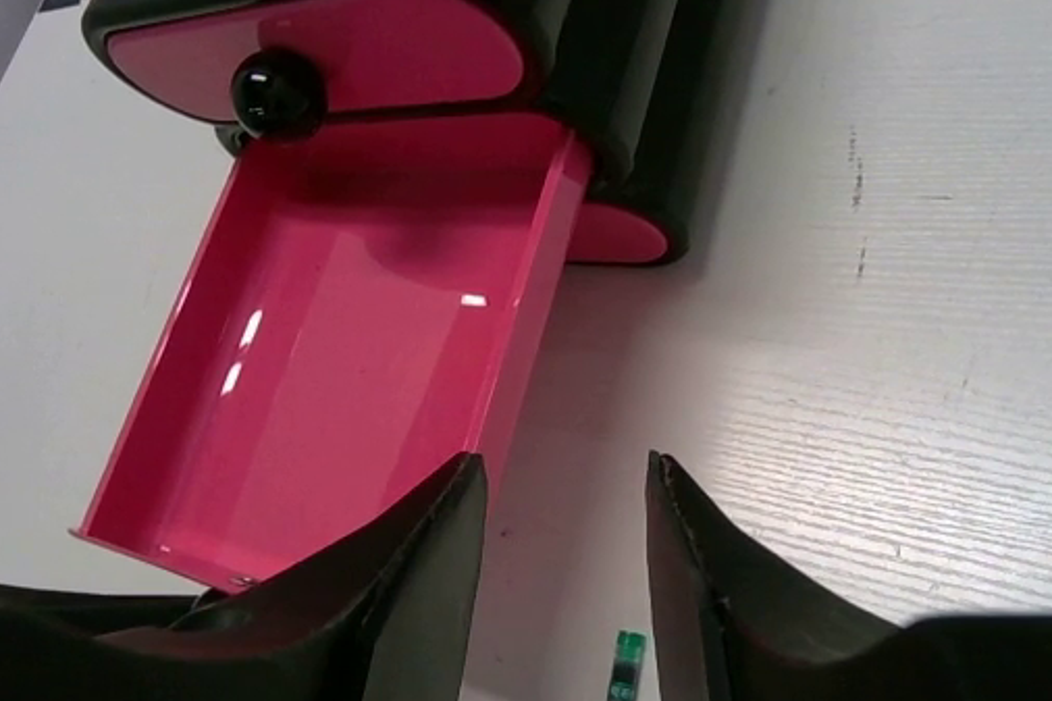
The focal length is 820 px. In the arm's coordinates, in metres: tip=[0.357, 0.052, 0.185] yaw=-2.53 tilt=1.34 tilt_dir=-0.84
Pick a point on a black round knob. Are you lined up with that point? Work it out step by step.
Black round knob: pixel (277, 88)
Going straight down, the gripper lands at: (790, 607)
Error right in the picture ≈ -0.114 m
Error up in the picture ≈ 0.146 m
Picture right, in the arm's axes = (cos(yaw), sin(yaw)) = (cos(-2.53), sin(-2.53)) = (-0.819, -0.574)
Picture up, in the arm's axes = (-sin(yaw), cos(yaw)) = (0.574, -0.819)
Move = error right * picture right + error up * picture up = -0.114 * (-0.819, -0.574) + 0.146 * (0.574, -0.819) = (0.177, -0.054) m
New position = tip + move = (0.357, 0.052) + (0.177, -0.054) = (0.534, -0.002) m
Distance to move = sqrt(0.177^2 + (-0.054)^2) = 0.185 m
Lined up (within 0.02 m)? 0.185 >= 0.02, so no
